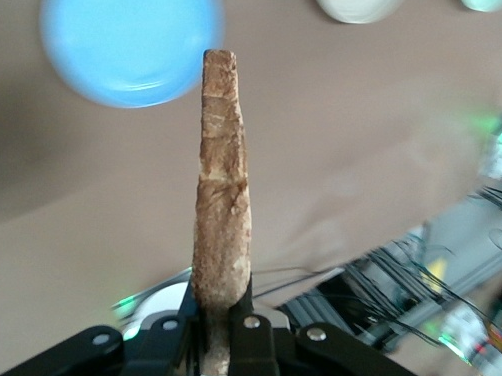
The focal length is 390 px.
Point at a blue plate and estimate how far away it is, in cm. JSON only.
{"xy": [133, 13], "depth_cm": 47.8}
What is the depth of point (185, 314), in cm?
12.4
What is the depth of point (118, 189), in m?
0.58
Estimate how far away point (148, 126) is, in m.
0.56
